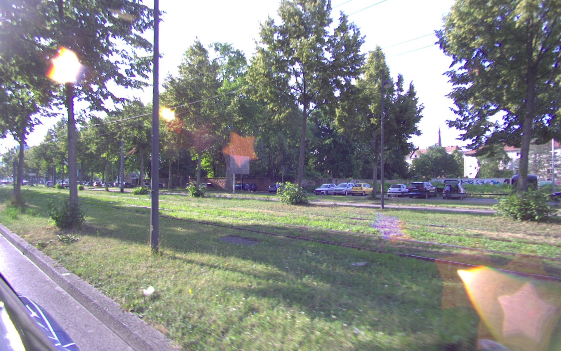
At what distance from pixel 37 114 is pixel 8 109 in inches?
64.6

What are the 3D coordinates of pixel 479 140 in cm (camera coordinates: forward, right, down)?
(2124, 1483, -238)

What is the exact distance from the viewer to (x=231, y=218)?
1098 centimetres

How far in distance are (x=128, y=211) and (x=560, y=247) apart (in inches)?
592

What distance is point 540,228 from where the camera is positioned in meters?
8.73

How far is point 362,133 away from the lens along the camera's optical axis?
925 inches

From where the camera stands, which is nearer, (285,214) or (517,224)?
(517,224)

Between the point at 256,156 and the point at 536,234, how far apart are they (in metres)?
51.2

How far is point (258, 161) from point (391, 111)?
37.9 m

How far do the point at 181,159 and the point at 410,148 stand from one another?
2489 inches

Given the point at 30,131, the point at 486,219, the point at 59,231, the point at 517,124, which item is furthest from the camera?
the point at 517,124

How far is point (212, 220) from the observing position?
10.6m

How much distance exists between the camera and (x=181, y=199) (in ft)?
73.2

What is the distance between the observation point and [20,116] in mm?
14524

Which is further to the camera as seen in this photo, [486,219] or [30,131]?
[30,131]

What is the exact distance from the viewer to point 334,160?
6700 cm

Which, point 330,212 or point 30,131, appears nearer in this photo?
point 330,212

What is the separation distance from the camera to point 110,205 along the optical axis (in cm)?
1714

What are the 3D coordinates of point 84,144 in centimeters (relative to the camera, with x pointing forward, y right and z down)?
(4129, -2714, -410)

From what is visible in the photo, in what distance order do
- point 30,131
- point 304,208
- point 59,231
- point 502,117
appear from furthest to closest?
point 502,117
point 30,131
point 304,208
point 59,231

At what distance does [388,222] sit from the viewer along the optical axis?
1001 cm

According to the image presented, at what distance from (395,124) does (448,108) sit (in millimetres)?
3964

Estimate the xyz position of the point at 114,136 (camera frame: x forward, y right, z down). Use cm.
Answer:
(3455, -1912, -439)
